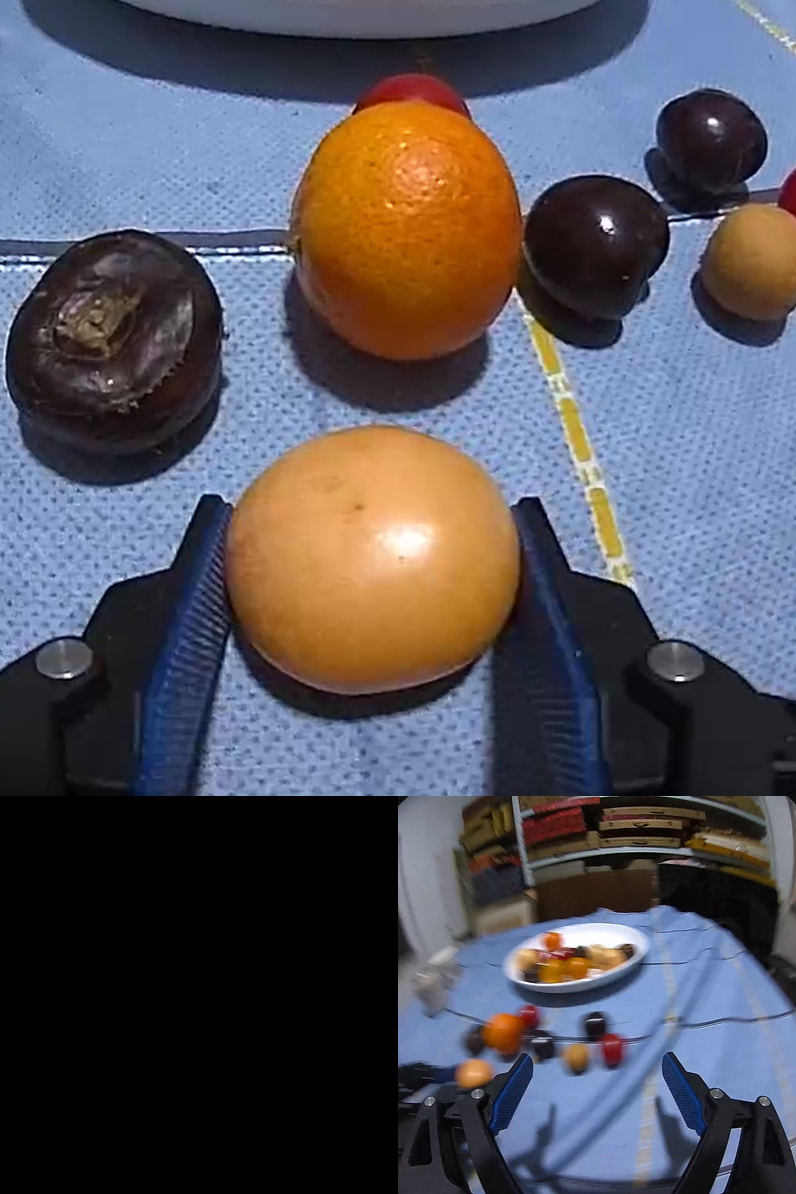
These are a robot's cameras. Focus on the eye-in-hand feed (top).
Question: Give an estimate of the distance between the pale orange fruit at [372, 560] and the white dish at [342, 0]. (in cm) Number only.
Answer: 14.4

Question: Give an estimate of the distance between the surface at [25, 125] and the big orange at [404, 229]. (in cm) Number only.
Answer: 13.2

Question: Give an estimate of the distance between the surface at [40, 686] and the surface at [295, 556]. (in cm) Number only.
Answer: 3.9

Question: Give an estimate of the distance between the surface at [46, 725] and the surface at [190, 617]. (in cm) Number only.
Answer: 2.8

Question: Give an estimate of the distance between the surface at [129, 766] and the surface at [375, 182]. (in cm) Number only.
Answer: 9.3

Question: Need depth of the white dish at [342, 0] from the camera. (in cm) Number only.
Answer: 17.3

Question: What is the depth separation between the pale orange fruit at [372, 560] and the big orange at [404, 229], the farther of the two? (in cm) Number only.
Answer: 2.1

